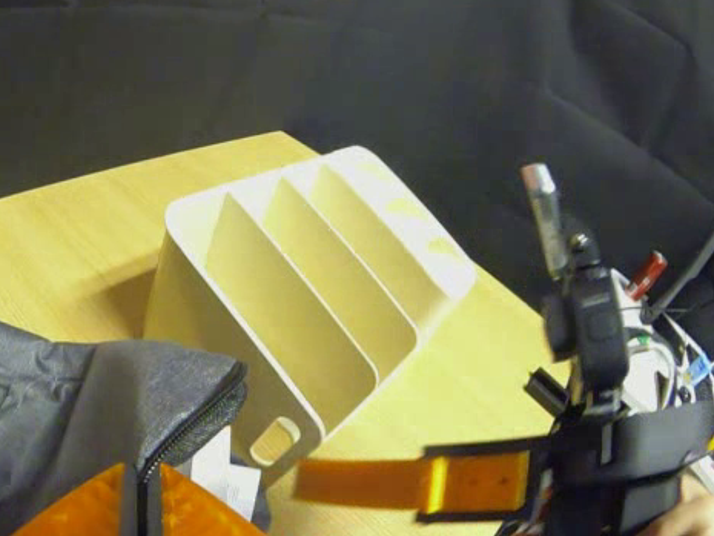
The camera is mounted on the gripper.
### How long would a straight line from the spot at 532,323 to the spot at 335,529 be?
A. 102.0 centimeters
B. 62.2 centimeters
B

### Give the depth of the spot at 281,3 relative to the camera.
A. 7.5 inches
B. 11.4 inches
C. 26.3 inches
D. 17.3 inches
C

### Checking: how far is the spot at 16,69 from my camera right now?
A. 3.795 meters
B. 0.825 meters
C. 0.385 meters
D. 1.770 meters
C

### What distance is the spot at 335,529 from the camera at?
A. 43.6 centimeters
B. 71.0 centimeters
A

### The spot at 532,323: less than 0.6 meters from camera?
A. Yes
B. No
B

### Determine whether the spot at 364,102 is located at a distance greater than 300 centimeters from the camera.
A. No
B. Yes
A

